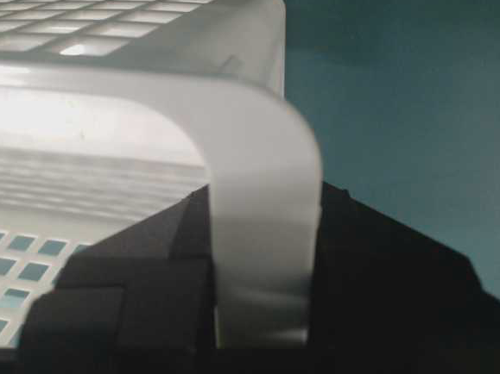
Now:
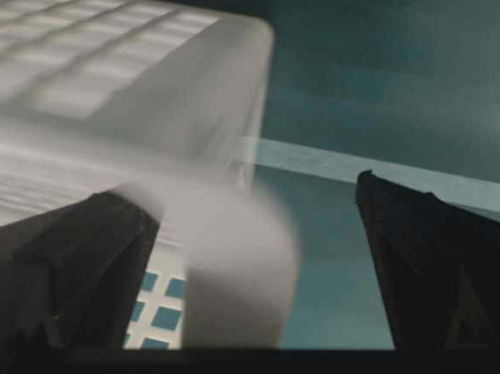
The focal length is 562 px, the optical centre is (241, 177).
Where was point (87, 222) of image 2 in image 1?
on the gripper
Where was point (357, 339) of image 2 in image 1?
out of view
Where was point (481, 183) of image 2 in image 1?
out of view
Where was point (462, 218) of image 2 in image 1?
on the gripper
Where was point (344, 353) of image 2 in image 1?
on the gripper
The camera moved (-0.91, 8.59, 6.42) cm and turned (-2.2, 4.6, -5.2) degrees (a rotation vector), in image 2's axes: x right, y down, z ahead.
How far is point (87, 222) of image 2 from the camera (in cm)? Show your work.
Same point in image 1: it moves with the camera, so can't triangulate
Estimated depth ≈ 10.7 cm
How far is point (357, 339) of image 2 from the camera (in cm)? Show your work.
Same point in image 1: out of view, so can't triangulate
Estimated depth ≈ 24.8 cm
